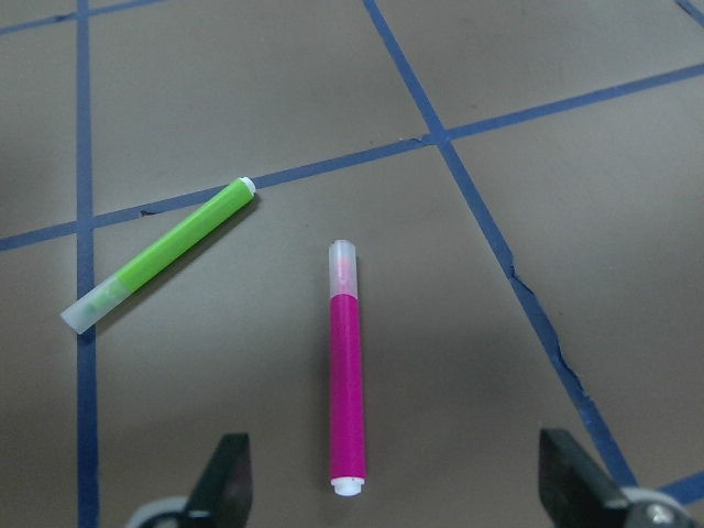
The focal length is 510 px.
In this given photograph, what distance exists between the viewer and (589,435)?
24.3 cm

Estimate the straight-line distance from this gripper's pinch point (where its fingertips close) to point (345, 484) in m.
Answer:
0.081

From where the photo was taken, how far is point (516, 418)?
249 millimetres

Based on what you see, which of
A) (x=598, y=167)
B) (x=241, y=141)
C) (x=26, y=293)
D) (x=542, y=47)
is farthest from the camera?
(x=542, y=47)

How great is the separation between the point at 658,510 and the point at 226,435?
0.198m

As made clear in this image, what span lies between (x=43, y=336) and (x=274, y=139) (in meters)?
0.188

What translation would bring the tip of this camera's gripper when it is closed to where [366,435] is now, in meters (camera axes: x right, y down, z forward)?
(-0.006, 0.025, 0.089)

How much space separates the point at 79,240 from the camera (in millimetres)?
319

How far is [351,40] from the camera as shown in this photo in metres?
0.409

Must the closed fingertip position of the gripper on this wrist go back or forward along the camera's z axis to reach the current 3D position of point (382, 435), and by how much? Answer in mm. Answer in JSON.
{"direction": "forward", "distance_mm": 88}

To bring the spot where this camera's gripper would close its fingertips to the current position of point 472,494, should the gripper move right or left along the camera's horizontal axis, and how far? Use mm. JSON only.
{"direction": "right", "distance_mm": 42}

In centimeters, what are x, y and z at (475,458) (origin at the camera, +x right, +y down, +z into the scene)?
(5.7, 9.1, 24.0)

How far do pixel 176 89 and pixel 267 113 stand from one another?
0.258ft

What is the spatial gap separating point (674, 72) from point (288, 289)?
323mm

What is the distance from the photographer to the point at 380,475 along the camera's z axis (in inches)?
9.39

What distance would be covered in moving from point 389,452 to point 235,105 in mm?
267

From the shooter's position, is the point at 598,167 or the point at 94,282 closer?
the point at 94,282

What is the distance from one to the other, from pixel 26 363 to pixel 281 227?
0.158 metres

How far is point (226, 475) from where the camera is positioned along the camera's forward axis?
0.124 metres

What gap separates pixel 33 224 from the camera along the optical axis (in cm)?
32.7

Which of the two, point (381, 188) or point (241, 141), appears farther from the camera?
point (241, 141)

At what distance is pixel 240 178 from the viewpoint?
0.320 metres

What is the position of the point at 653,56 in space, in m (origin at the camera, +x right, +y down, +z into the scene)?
(0.225, -0.156, 0.382)

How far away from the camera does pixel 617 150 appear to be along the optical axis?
0.335 m

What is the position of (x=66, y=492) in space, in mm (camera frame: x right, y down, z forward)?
(-136, 108, 241)

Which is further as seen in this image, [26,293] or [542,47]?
[542,47]

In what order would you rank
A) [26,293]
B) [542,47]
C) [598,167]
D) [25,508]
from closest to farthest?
[25,508]
[26,293]
[598,167]
[542,47]
